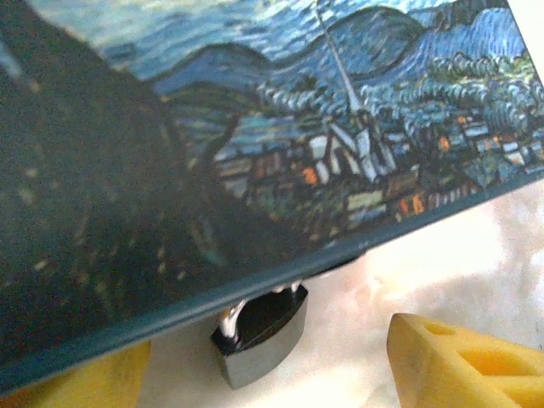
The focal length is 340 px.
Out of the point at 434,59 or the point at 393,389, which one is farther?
the point at 393,389

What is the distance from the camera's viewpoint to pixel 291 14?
6.6 centimetres

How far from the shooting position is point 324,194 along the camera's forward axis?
0.208ft

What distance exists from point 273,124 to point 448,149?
4.2 centimetres

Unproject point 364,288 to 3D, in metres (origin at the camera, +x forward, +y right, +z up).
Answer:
(0.145, 0.043, -0.036)

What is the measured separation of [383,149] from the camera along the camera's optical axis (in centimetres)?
6.9

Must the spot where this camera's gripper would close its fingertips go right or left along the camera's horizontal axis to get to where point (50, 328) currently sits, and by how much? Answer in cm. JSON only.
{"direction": "left", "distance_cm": 3.2}

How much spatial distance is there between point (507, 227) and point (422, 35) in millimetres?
167

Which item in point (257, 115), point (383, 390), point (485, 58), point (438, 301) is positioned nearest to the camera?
point (257, 115)

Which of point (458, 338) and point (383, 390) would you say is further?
point (383, 390)

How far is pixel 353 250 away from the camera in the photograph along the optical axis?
0.064 m

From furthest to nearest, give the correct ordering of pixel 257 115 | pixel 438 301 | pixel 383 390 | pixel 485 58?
pixel 438 301
pixel 383 390
pixel 485 58
pixel 257 115

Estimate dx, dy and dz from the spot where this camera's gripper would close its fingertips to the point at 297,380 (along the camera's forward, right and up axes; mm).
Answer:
(30, 11, -31)

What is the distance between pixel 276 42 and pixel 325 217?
0.115 feet

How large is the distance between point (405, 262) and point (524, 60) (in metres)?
0.095

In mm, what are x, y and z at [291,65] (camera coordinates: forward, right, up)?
(65, 5, 28)

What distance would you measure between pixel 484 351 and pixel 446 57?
6.8 cm

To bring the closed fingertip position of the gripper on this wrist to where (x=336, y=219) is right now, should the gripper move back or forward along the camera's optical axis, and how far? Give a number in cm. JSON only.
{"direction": "back", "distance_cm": 3.0}

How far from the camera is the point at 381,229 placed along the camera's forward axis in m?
0.066

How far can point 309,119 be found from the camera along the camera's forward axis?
0.212ft

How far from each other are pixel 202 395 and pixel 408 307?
9.8cm

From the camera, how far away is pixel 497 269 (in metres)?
0.184

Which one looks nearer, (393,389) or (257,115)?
(257,115)

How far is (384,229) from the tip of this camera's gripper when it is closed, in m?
0.046

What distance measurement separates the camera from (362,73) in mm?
71

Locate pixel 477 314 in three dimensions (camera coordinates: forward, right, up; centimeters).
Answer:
(17.0, 10.8, -5.5)

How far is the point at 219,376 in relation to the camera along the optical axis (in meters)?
0.114
